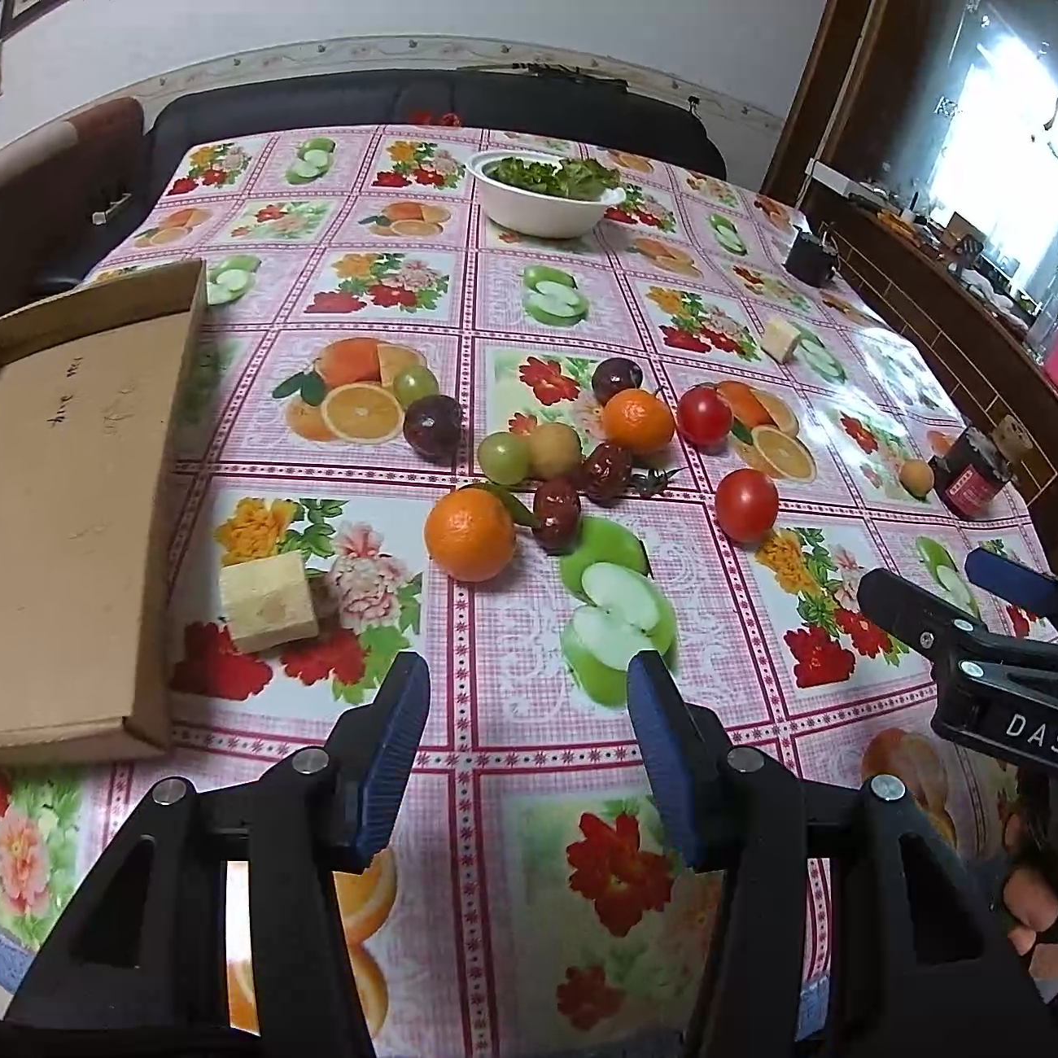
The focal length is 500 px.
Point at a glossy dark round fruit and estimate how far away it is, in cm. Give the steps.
Position in the image: (431, 424)
Edges: (428, 459), (436, 394)
Apparent span = sqrt((436 - 428)**2 + (459 - 394)**2) = 65 px
Real span ~ 3.0 cm
Depth = focal length * real span / apparent span = 500 * 3.0 / 65 = 23.1 cm
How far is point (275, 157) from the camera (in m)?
0.384
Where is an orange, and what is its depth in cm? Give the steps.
Position in the image: (468, 526)
Edges: (438, 501), (504, 567)
Apparent span = sqrt((504 - 438)**2 + (567 - 501)**2) = 93 px
Real span ~ 3.4 cm
Depth = focal length * real span / apparent span = 500 * 3.4 / 93 = 18.3 cm
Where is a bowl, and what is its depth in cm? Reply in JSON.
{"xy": [535, 215], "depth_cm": 36.0}
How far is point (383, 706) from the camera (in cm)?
9.4
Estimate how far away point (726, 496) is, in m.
0.223
